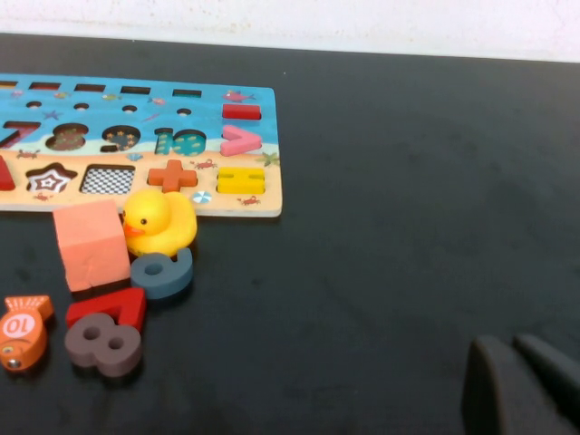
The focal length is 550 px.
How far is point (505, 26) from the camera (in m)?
0.55
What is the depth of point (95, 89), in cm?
43.2
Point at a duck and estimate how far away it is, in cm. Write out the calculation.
Pixel: (159, 223)
Opposite edges: (123, 223), (196, 223)
Apparent size = 196 - 123 = 73 px
True size ≈ 4.1 cm
Depth = focal length · true size / apparent size = 550 · 4.1 / 73 = 30.9 cm
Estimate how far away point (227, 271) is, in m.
0.31
